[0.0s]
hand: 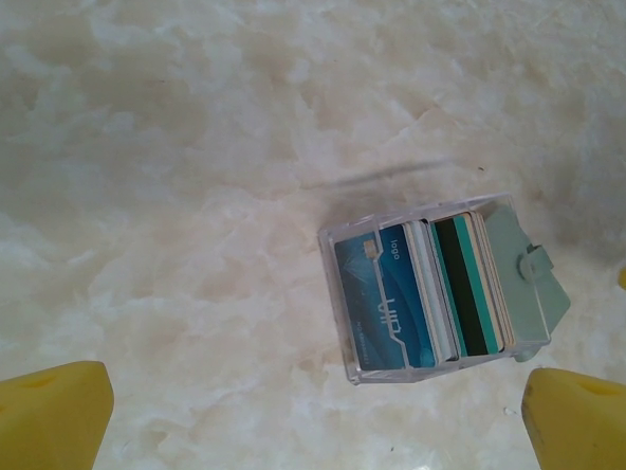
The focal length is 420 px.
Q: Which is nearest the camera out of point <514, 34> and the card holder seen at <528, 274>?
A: the card holder seen at <528, 274>
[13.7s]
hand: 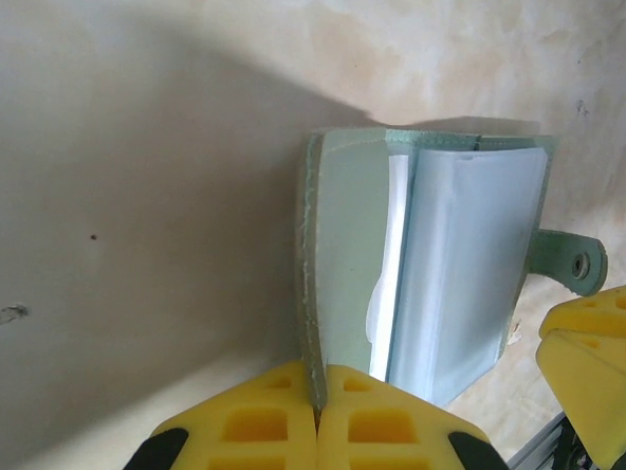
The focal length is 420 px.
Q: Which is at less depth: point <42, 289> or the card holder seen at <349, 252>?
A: point <42, 289>
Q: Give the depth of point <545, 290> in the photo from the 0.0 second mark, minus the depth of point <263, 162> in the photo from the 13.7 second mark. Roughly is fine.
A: 10in
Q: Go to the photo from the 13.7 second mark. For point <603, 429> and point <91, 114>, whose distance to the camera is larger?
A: point <603, 429>
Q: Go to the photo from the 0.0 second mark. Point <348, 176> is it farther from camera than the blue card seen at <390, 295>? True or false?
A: true
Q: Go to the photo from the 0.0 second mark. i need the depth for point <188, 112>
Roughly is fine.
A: 11in
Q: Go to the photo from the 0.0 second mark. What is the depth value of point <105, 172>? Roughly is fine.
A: 10in
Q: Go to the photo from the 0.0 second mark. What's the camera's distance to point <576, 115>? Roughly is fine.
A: 17in
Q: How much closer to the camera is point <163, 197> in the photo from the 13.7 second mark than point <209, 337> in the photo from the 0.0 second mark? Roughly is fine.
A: 7in
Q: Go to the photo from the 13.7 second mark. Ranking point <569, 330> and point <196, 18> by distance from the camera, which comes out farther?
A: point <569, 330>
